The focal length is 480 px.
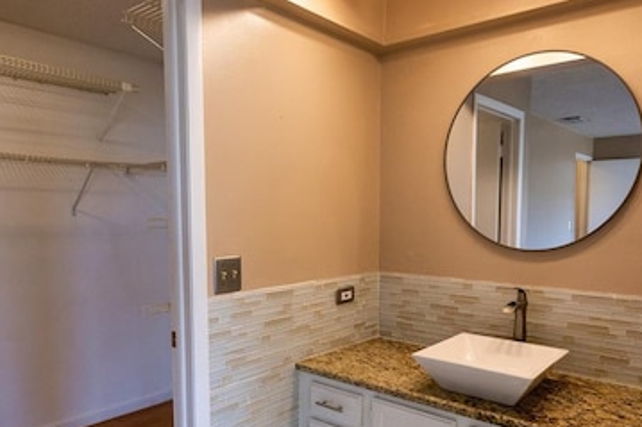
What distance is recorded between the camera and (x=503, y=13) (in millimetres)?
1933

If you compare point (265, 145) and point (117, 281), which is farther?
point (117, 281)

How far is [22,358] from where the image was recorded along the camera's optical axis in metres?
2.88

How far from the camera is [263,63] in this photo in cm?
192

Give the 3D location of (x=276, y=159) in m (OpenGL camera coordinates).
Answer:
(-0.17, 0.20, -1.96)

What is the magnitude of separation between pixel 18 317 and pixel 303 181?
1997 millimetres

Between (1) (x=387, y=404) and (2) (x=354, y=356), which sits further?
(2) (x=354, y=356)

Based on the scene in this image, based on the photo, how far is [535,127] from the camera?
6.43 ft

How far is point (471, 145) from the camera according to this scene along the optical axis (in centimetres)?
212

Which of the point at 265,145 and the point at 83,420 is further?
the point at 83,420

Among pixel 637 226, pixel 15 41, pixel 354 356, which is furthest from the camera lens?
pixel 15 41

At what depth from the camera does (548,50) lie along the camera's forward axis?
6.24 feet

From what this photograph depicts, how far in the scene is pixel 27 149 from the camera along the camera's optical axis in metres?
2.94

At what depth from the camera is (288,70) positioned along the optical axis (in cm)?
201

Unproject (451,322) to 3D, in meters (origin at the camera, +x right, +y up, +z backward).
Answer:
(0.61, -0.51, -2.13)

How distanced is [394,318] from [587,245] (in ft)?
3.12

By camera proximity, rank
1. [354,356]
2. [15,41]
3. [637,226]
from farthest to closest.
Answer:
[15,41] > [354,356] > [637,226]

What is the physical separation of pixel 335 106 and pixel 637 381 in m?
1.65

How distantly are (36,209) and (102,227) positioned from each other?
1.31 feet

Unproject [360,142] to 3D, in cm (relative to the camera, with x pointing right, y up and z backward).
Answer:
(20, 33, -235)

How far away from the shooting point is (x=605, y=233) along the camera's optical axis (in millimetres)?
1748

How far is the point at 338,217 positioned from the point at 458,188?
56 centimetres

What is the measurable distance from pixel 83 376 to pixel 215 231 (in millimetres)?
2066
